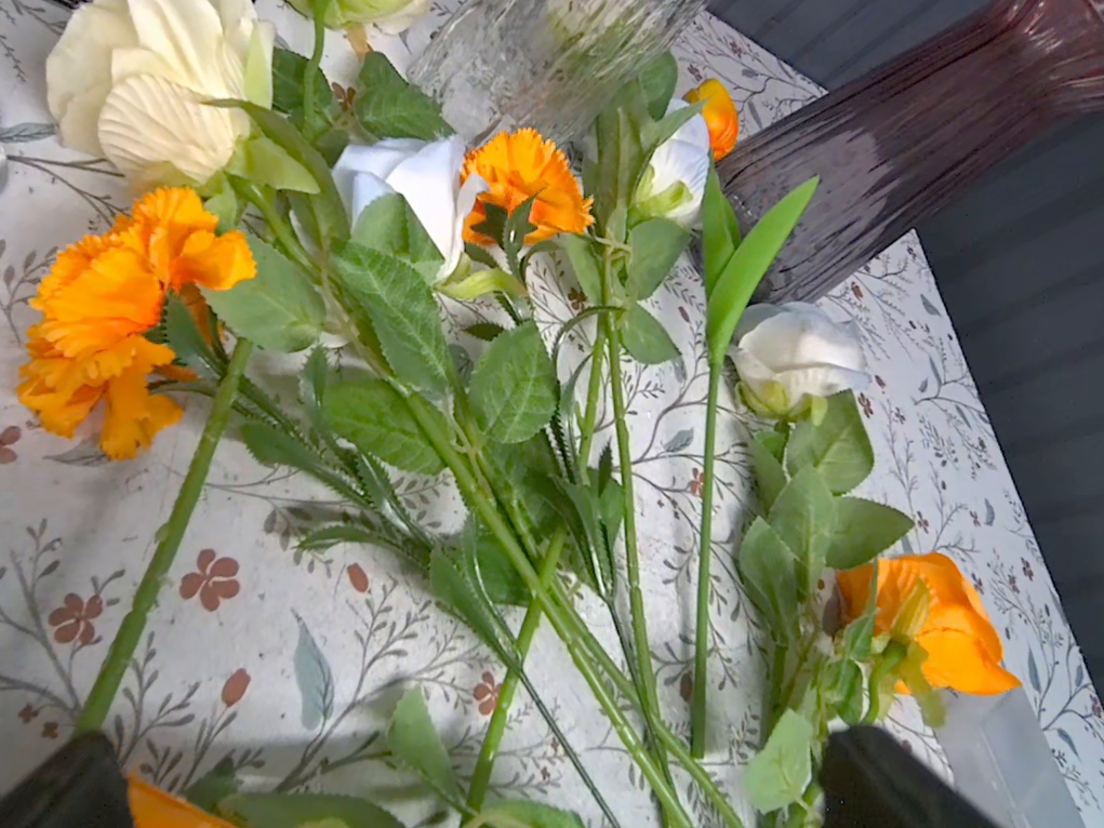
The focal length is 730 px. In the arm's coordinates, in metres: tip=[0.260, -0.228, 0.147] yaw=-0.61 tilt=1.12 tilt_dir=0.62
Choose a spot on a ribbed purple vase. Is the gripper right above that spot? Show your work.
Ribbed purple vase: pixel (947, 120)
Spot straight below the gripper: (182, 794)
Gap right in the image ≈ 0.270 m
Gap up in the image ≈ 0.264 m
Image right, in the arm's axes = (cos(yaw), sin(yaw)) = (cos(-0.61), sin(-0.61)) = (0.820, -0.573)
Image up, in the arm's axes = (-sin(yaw), cos(yaw)) = (0.573, 0.820)
Move = gap right · image right + gap up · image up = 0.270 · (0.820, -0.573) + 0.264 · (0.573, 0.820) = (0.373, 0.062) m
New position = tip + move = (0.260, -0.228) + (0.373, 0.062) = (0.633, -0.166) m
Distance to move = √(0.373² + 0.062²) = 0.378 m
Lined up (within 0.02 m)? 0.378 ≥ 0.02, so no
